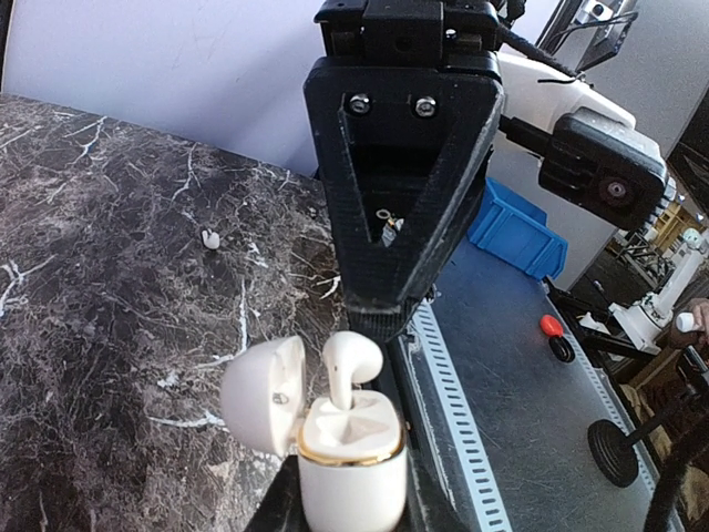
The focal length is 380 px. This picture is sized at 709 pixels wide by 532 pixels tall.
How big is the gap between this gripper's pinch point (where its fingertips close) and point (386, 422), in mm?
27

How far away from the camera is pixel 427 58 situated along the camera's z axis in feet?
0.378

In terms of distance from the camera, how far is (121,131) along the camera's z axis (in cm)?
50.6

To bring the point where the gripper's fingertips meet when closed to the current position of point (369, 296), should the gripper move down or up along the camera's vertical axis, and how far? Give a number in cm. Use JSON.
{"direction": "up", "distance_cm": 4.7}

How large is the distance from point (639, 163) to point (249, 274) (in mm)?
359

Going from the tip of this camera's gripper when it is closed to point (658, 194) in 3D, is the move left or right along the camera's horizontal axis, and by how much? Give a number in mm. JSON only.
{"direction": "right", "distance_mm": 115}

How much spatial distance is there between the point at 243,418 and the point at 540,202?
116.7cm

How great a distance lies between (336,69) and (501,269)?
0.682 metres

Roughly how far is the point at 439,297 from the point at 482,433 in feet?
0.714

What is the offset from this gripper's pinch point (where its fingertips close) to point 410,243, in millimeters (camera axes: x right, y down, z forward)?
(15, -60, 6)

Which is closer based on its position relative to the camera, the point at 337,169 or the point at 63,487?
the point at 337,169

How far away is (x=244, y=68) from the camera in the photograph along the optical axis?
585 mm

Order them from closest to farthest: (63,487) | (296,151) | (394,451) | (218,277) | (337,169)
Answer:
(394,451) → (337,169) → (63,487) → (218,277) → (296,151)

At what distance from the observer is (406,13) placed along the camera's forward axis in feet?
0.348

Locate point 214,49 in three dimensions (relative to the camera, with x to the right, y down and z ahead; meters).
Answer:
(-0.226, -0.376, 0.555)

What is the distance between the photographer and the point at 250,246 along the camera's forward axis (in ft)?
1.423

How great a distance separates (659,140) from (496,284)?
0.947 m

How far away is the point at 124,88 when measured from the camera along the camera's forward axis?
1.845 ft

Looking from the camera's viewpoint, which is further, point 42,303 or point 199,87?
point 199,87

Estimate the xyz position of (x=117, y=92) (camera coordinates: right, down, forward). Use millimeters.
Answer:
(-420, -323, 564)

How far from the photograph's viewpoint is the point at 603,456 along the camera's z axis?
37.9 centimetres

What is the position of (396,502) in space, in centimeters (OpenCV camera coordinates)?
(1.0, 4.5, 6.3)

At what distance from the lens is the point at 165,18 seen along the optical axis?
50.4 cm

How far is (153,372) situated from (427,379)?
0.266 m

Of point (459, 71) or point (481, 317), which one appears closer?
point (459, 71)

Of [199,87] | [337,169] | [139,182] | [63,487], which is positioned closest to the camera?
[337,169]

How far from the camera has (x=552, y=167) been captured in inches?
5.28
